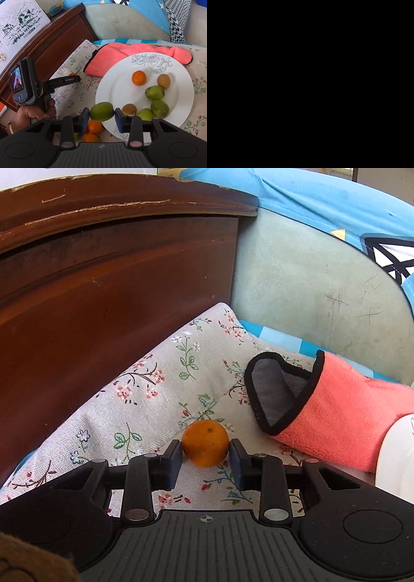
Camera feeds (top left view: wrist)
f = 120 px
Taking depth into account, the white plate at (115, 87) and the pink towel at (118, 56) are 9.3 cm apart.
By my estimate, the green fruit at (102, 111) is 13.3 cm from the camera.
The camera sees the point at (82, 117) at a depth of 10.2 cm.
The estimated depth of the point at (189, 48) from the camera is 24.1 cm.
Along the camera's viewing axis, the milk carton box at (9, 29) is 27.1 cm out.
The camera depth at the pink towel at (118, 56) is 30.6 cm.
